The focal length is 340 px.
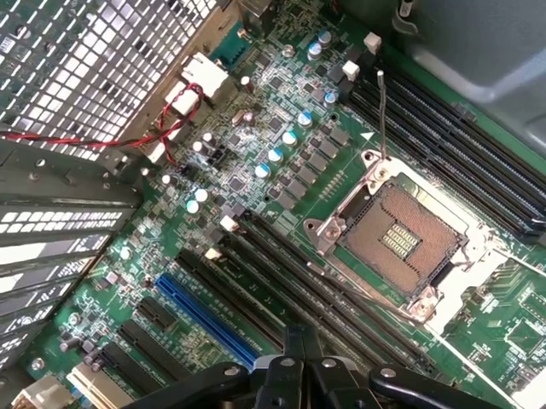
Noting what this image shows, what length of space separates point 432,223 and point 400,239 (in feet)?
0.069

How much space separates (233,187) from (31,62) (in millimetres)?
123

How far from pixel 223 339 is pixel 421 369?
0.397 feet

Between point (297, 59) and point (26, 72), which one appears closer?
point (26, 72)

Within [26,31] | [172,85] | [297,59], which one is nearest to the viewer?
[26,31]

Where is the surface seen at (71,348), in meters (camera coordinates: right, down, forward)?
(-0.134, 0.093, 0.222)

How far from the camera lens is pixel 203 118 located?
219 millimetres

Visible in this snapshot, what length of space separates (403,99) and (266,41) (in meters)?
0.095

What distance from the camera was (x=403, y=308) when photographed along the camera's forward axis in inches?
8.06

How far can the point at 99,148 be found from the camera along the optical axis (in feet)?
0.606

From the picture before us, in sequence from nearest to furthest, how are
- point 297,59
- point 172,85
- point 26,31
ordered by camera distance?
1. point 26,31
2. point 172,85
3. point 297,59

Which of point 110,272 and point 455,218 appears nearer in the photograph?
point 455,218

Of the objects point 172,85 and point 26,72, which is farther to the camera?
point 172,85

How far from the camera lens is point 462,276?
0.195 meters

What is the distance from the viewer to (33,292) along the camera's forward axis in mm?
191

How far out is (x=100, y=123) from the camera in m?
0.172

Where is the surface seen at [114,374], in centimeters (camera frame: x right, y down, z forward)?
(-10.7, 11.3, 22.6)

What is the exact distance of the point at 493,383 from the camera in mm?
190

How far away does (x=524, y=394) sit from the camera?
0.156 m

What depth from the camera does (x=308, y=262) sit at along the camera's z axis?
0.209 metres

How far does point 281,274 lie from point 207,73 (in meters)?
0.129

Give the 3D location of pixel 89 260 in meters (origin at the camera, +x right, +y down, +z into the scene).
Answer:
(-0.122, 0.035, 0.222)

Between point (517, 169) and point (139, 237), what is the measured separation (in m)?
0.241
